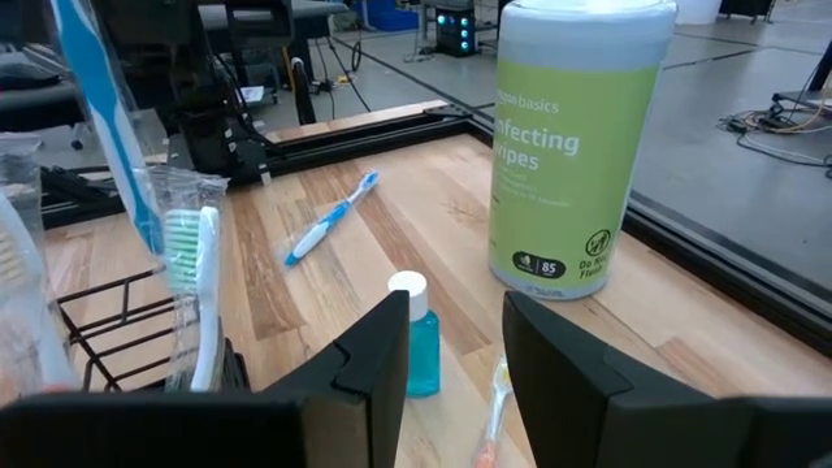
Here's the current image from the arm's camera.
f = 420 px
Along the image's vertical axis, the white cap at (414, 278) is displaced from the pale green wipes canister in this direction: down.
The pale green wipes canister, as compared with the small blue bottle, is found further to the right in the image.
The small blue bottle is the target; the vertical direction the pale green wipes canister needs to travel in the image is down.
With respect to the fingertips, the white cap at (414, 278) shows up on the left side of the frame.
